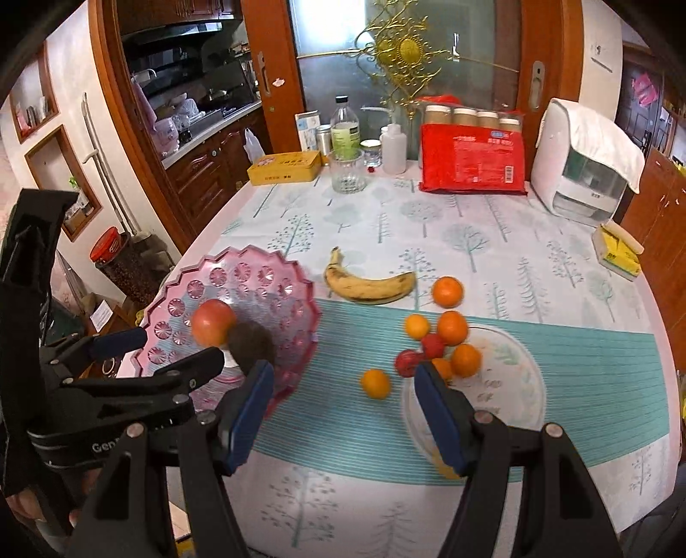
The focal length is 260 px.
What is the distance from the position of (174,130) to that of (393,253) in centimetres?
143.8

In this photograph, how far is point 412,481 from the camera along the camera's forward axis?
22.8 centimetres

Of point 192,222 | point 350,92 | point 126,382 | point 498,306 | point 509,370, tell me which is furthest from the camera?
point 192,222

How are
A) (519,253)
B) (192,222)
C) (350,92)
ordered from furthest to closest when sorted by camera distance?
(192,222) → (350,92) → (519,253)

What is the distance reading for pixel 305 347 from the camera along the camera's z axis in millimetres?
270

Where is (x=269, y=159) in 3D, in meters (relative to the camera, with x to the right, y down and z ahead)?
(-0.206, -0.377, 0.638)

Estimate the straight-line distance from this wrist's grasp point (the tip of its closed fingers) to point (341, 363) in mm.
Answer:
202

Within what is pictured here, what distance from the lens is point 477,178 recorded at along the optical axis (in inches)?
19.58

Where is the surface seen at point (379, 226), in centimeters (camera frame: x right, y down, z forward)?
(6.7, -13.0, 48.2)

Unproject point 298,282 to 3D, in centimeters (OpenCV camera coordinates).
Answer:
(-5.8, -1.7, 33.0)

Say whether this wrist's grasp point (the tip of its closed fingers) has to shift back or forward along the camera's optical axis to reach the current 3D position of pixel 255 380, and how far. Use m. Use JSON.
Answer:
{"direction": "back", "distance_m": 0.032}

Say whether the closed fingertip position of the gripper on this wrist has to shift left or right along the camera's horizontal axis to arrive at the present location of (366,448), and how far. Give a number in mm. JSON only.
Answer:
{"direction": "right", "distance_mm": 24}

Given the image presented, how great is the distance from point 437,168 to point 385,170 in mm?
161

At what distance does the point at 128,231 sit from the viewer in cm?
105.8

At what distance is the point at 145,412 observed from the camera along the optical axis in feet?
0.243

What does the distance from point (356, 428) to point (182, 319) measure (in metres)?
0.300

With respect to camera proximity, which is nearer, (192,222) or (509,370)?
(509,370)

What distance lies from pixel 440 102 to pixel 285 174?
1.372 feet

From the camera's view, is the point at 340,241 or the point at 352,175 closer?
the point at 340,241

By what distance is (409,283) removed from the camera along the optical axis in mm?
365

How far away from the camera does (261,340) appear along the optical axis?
0.981ft

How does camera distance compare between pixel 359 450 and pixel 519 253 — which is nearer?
pixel 359 450

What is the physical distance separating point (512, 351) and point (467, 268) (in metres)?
0.159

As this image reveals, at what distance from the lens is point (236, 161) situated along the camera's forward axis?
1.555 metres

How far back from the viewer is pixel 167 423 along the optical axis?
0.081 metres

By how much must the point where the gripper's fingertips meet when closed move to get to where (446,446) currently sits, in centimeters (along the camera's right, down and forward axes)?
(3.2, 1.2, -5.9)

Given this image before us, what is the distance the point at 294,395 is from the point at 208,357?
0.626 feet
